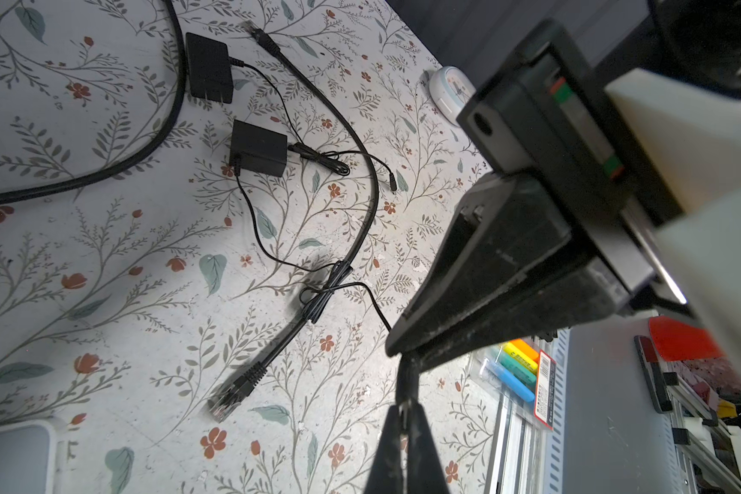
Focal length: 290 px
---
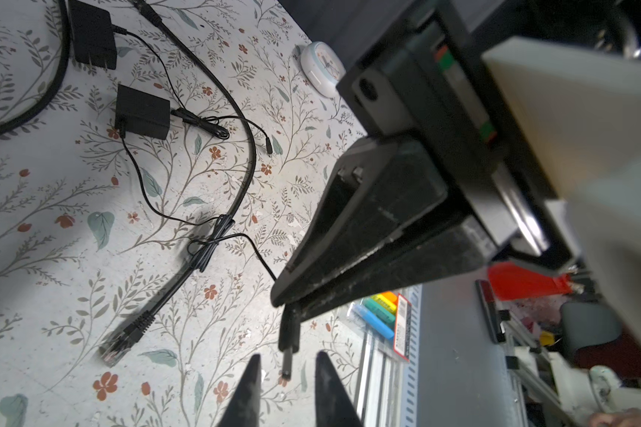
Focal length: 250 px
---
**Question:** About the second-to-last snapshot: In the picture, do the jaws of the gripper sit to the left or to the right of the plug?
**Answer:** right

